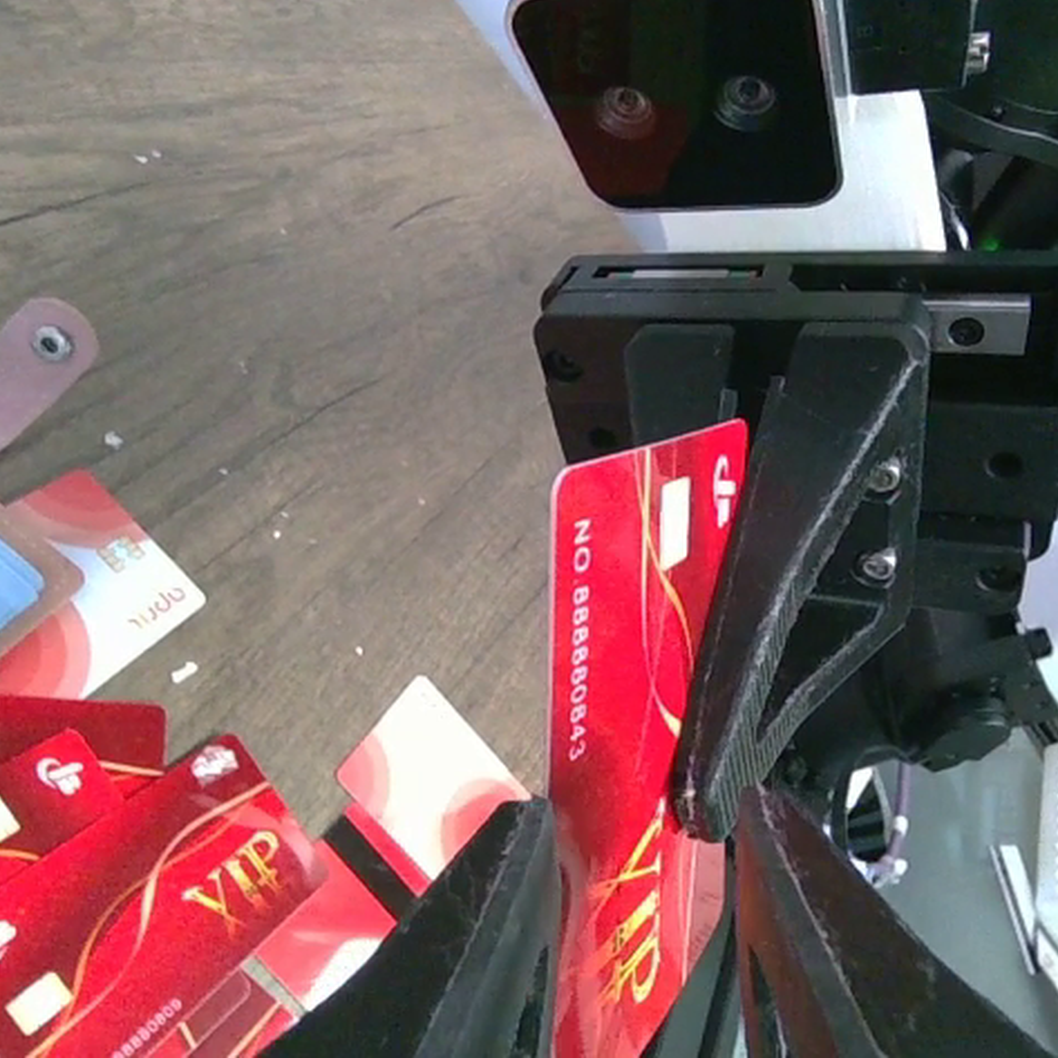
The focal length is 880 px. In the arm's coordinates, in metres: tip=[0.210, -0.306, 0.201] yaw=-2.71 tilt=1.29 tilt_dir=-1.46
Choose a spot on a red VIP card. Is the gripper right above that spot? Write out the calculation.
Red VIP card: pixel (88, 956)
Going straight down, the gripper lands at: (603, 863)
Error right in the picture ≈ 0.004 m
Error up in the picture ≈ 0.023 m (measured parallel to the ground, though from here the point appears below the landing spot)
Picture right, in the arm's axes = (cos(yaw), sin(yaw)) = (cos(-2.71), sin(-2.71)) = (-0.908, -0.418)
Picture up, in the arm's axes = (-sin(yaw), cos(yaw)) = (0.418, -0.908)
Move = error right × picture right + error up × picture up = 0.004 × (-0.908, -0.418) + 0.023 × (0.418, -0.908) = (0.006, -0.023) m
Goal = tip + move = (0.210, -0.306) + (0.006, -0.023) = (0.216, -0.329) m
Distance to move = √(0.006² + (-0.023)²) = 0.024 m
Lined up (within 0.02 m)? 0.024 ≥ 0.02, so no
